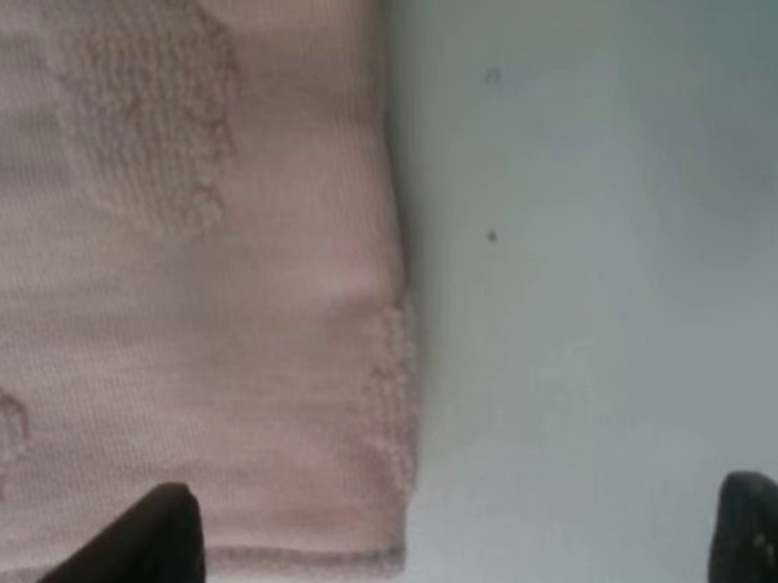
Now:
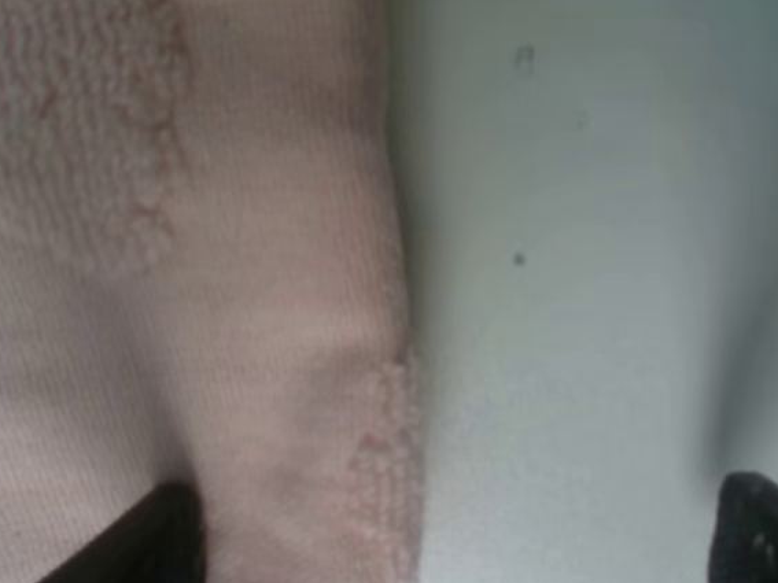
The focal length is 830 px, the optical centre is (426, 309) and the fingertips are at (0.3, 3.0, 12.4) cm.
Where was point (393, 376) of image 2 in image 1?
[392, 318]
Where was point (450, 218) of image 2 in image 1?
[437, 208]
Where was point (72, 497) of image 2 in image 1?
[134, 427]
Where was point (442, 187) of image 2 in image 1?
[430, 182]
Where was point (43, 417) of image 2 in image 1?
[117, 356]
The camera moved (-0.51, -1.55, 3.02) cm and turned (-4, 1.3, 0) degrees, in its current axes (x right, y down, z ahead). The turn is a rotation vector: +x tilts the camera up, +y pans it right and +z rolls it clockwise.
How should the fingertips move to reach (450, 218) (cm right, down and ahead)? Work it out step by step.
Match in image 1: (437, 208)
Lens distortion: small
Corrected for the turn = (437, 208) rotated by (4, -1.3, 0) degrees = (418, 149)
Disparity in y = 149 − 218 = -69 px
Pixels from centre = 149 − 309 = -160 px
Depth = (focal length × move down − pixels from centre × move ahead) ÷ disparity = (830 × (-1.55) − (-160) × 3.02) ÷ (-69) = (-1286.5 − (-483.2)) ÷ (-69) = -803.3 ÷ (-69) = 11.6 cm
Right of the camera = (x − centre x) × depth ÷ focal length = (450 − 426) × 11.6 ÷ 830 = 0.3 cm
Down from the camera = (y − centre y) × depth ÷ focal length = (218 − 309) × 11.6 ÷ 830 = -1.3 cm
From the fingertips = (right, down, depth) − fingertips = (0.3, -1.3, 11.6) − (0.3, 3.0, 12.4) = (0.0, -4.3, -0.8) cm
Is that point where the fingertips would close? no
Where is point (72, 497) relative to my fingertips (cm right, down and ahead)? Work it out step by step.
Match in image 1: (134, 427)
Lens distortion: small
Corrected for the turn = (134, 427) rotated by (4, -1.3, 0) degrees = (115, 369)
Disparity in y = 369 − 497 = -128 px
Pixels from centre = 369 − 309 = 60 px
Depth = (focal length × move down − pixels from centre × move ahead) ÷ disparity = (830 × (-1.55) − 60 × 3.02) ÷ (-128) = (-1286.5 − 181.2) ÷ (-128) = -1467.7 ÷ (-128) = 11.5 cm
Right of the camera = (x − centre x) × depth ÷ focal length = (72 − 426) × 11.5 ÷ 830 = -4.9 cm
Down from the camera = (y − centre y) × depth ÷ focal length = (497 − 309) × 11.5 ÷ 830 = 2.6 cm
From the fingertips = (right, down, depth) − fingertips = (-4.9, 2.6, 11.5) − (0.3, 3.0, 12.4) = (-5.2, -0.4, -0.9) cm
Is that point where the fingertips would close? no
